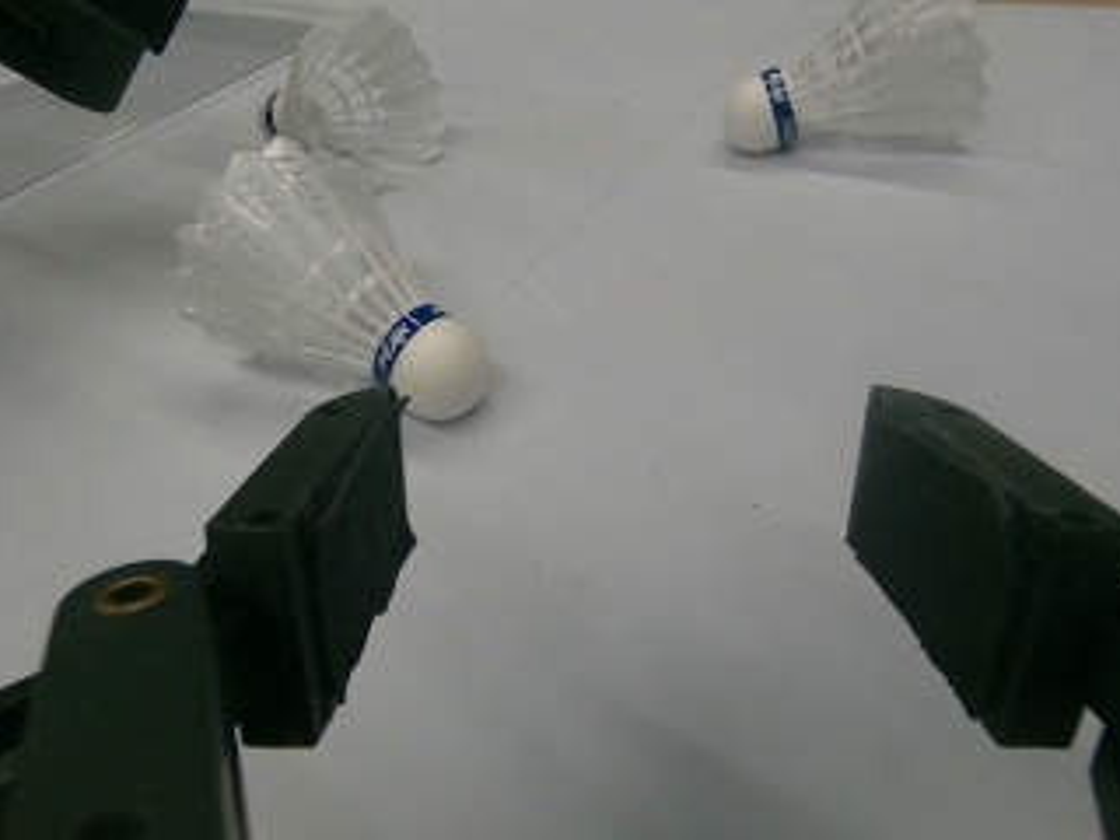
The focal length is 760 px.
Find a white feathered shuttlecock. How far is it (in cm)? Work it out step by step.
Pixel: (355, 106)
Endpoints: (296, 60), (444, 131)
Span in pixels = sqrt((444 - 296)^2 + (131 - 60)^2) = 164 px
Physical span ≈ 6.0 cm
Depth = focal length * physical span / span in pixels = 760 * 6.0 / 164 = 27.8 cm
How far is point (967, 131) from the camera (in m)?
0.25
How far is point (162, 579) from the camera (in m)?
0.07
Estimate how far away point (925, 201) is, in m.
0.24
